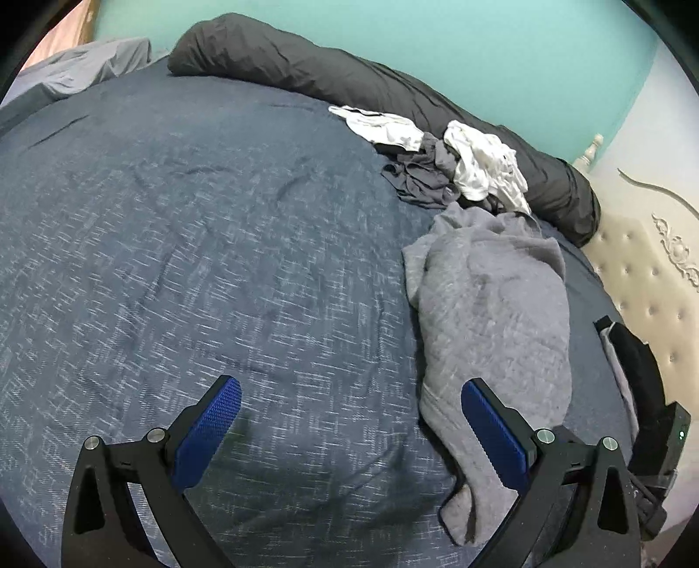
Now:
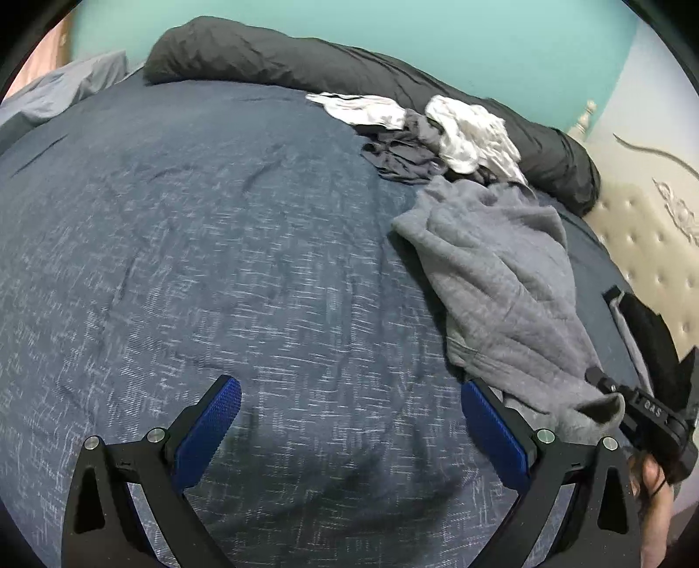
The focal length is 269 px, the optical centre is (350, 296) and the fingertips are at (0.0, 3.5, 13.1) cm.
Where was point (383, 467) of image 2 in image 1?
[405, 467]
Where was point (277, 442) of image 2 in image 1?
[314, 442]
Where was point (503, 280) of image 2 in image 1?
[504, 306]
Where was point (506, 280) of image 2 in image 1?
[506, 306]
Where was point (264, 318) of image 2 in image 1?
[303, 327]
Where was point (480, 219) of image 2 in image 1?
[488, 247]
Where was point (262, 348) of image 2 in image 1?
[301, 355]
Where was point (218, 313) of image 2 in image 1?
[259, 318]
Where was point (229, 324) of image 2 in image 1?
[270, 330]
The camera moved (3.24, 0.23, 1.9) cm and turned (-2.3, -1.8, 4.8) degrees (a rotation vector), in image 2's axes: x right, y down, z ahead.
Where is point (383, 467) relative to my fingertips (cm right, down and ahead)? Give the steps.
In image 1: (405, 467)
Lens distortion: too large to triangulate
Depth by eye ≈ 14.7 cm
Right of the camera ≈ 2.1 cm
Down from the camera ≈ 11.0 cm
From the fingertips = (right, down, depth) − fingertips = (2.1, 11.0, 14.7) − (0.0, 3.5, 13.1) = (2.1, 7.5, 1.6) cm
Between the fingers? no
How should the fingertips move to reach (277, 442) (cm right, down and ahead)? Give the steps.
In image 1: (314, 442)
Lens distortion: too large to triangulate
Depth by eye ≈ 13.8 cm
Right of the camera ≈ -4.3 cm
Down from the camera ≈ 8.6 cm
From the fingertips = (right, down, depth) − fingertips = (-4.3, 8.6, 13.8) − (0.0, 3.5, 13.1) = (-4.3, 5.1, 0.7) cm
Between the fingers? no
